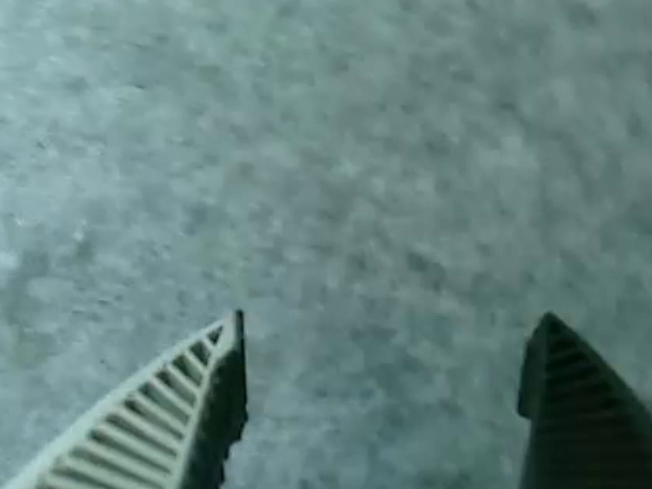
* **depth to the spot at (516, 274) (cm):** 16.6
* **the spot at (608, 483) distance from viewpoint (cm):** 8.8
* **camera distance the spot at (277, 387) minus the spot at (66, 463) (cm):** 7.8
